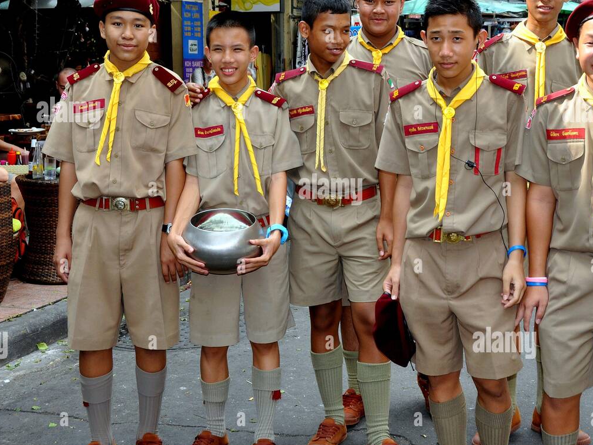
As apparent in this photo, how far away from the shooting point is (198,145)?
3793 millimetres

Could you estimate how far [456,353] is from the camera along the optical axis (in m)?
3.37

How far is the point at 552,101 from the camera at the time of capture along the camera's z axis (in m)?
3.14

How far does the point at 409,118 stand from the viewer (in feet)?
11.2

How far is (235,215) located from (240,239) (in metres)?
0.16

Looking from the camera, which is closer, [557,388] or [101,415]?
[557,388]

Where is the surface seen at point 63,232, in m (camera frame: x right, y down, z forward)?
(-1.04, 0.04, 3.77)

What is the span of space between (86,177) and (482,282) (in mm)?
1734

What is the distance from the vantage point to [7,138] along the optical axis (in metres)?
10.6

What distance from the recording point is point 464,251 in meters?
3.25

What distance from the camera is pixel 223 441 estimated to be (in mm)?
3840

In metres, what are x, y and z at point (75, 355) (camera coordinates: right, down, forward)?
(-1.45, 0.87, 5.52)

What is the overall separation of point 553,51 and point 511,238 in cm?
148

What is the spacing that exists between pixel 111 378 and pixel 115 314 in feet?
1.02

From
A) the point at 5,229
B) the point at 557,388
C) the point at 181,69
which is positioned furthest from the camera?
the point at 181,69

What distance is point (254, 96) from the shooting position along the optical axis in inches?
151

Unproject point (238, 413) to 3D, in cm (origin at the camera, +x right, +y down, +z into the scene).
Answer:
(-30, 100, 435)

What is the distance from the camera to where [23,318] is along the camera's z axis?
19.1ft

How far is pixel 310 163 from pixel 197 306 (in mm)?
859

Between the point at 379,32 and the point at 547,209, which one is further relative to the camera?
the point at 379,32

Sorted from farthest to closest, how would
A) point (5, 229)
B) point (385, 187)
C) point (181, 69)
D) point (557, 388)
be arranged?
point (181, 69) > point (5, 229) > point (385, 187) > point (557, 388)

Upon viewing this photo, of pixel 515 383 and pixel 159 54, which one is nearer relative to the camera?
pixel 515 383

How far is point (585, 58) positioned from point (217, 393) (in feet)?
6.96
